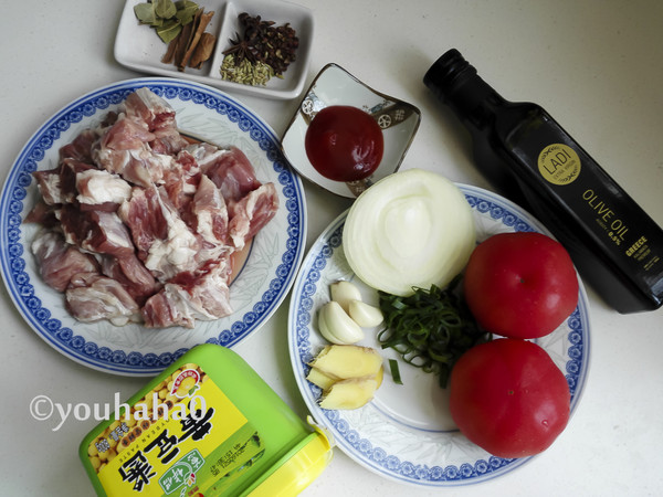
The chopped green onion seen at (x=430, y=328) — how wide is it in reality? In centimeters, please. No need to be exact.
The width across the chopped green onion seen at (x=430, y=328) works out to 7 centimeters.
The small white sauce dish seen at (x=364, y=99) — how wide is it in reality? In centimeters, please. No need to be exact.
The width across the small white sauce dish seen at (x=364, y=99) works out to 9 centimeters.
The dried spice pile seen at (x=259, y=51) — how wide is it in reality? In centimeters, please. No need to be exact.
The width across the dried spice pile seen at (x=259, y=51) works out to 5 centimeters.
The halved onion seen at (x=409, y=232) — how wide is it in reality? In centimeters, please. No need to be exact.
The width across the halved onion seen at (x=409, y=232) works out to 9 centimeters.
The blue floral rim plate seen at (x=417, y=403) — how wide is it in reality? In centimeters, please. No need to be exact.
The width across the blue floral rim plate seen at (x=417, y=403) works out to 20 centimeters.
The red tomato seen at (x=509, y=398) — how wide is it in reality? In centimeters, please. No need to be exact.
The width across the red tomato seen at (x=509, y=398) works out to 8 centimeters.
